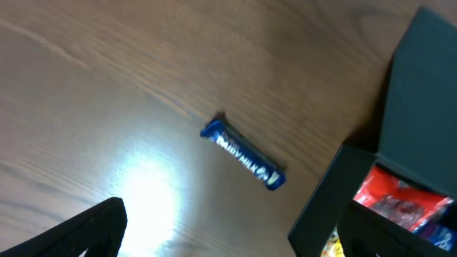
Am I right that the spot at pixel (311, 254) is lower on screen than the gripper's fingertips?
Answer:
Yes.
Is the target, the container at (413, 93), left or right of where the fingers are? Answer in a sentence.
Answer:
The container is positioned to the gripper's right.
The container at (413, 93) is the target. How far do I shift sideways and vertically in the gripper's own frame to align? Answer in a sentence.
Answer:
The alignment correction needed for the container at (413, 93) in the gripper frame is 26.8 centimetres right and 2.8 centimetres down.
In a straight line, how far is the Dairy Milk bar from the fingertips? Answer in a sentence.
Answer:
The gap from the gripper tips to the Dairy Milk bar is around 24.1 centimetres.
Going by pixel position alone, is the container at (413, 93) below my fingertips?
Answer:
No.
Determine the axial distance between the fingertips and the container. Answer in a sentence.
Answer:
The remaining forward travel before the fingers are even with the container is 25.4 centimetres.
